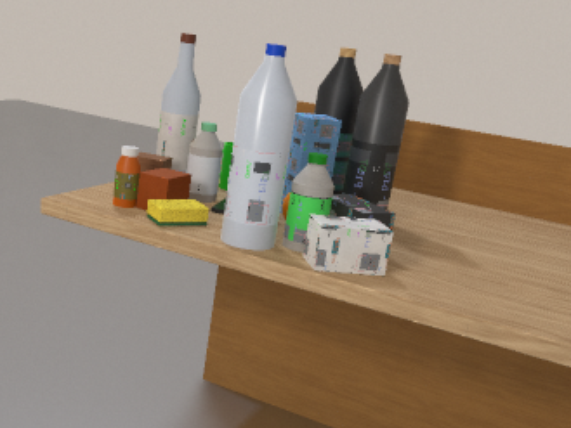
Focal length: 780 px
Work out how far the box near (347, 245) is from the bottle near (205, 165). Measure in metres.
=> 0.4
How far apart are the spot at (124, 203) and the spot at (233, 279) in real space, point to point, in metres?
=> 0.8
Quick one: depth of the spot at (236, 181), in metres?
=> 1.2
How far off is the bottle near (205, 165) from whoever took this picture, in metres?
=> 1.5
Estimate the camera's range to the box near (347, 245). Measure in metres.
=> 1.2
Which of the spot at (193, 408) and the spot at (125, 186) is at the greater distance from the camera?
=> spot at (193, 408)
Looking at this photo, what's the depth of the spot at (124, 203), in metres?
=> 1.3
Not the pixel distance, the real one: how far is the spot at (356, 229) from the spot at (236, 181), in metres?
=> 0.2
